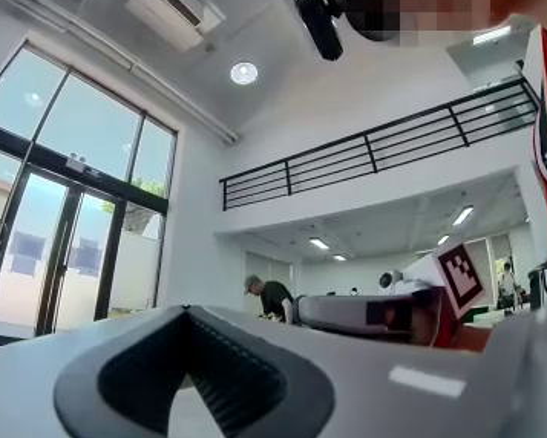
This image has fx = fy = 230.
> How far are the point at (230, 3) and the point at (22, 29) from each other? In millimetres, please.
Around 3762 millimetres, point to point.
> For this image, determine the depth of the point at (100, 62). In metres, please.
Maybe 2.642 metres.
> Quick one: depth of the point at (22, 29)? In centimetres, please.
The point at (22, 29) sits about 134.1 centimetres away.
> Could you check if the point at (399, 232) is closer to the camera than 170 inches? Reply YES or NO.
NO.
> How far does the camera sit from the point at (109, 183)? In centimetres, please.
295.1 centimetres from the camera.
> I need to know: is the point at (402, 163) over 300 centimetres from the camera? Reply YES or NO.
YES.
